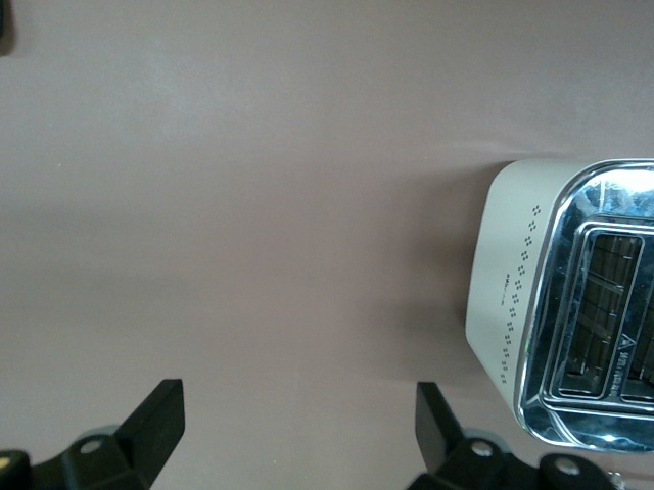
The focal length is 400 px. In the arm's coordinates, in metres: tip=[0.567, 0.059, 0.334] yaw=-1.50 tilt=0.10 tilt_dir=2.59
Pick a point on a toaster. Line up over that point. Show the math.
Toaster: pixel (559, 316)
Going straight down, the gripper lands at: (333, 241)
Gap right in the picture ≈ 0.187 m
Gap up in the picture ≈ -0.029 m
Picture right, in the arm's axes = (cos(yaw), sin(yaw)) = (cos(-1.50), sin(-1.50)) = (0.071, -0.997)
Picture up, in the arm's axes = (-sin(yaw), cos(yaw)) = (0.997, 0.071)
Move = gap right × picture right + gap up × picture up = 0.187 × (0.071, -0.997) + (-0.029) × (0.997, 0.071) = (-0.016, -0.188) m
New position = tip + move = (0.567, 0.059) + (-0.016, -0.188) = (0.551, -0.129) m
Length of the move = √((-0.016)² + (-0.188)²) = 0.189 m
Lined up already (within 0.02 m)? 0.189 ≥ 0.02, so no
